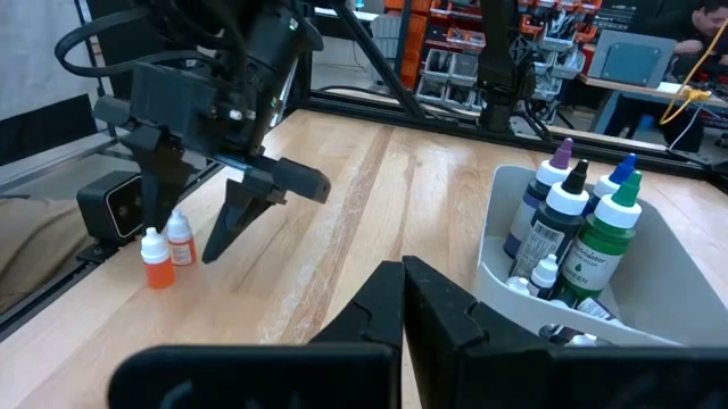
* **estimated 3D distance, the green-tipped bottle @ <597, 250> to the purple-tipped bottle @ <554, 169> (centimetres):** 7.4
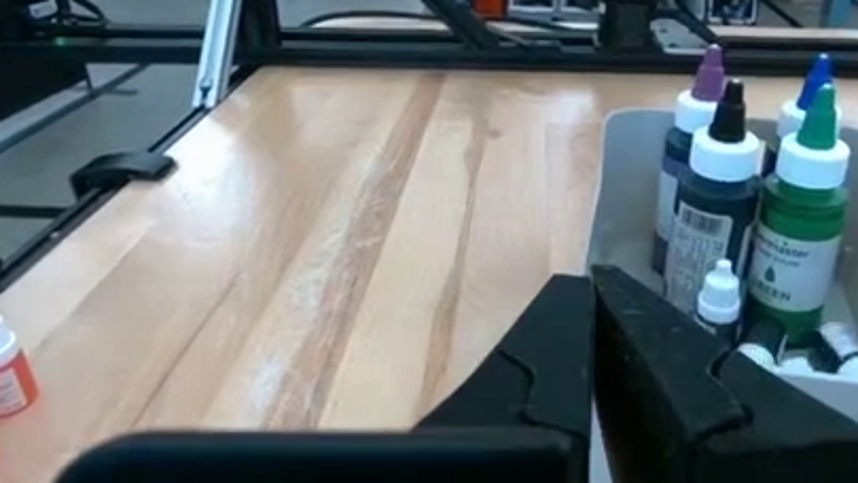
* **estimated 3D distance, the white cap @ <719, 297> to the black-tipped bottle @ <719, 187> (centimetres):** 4.6
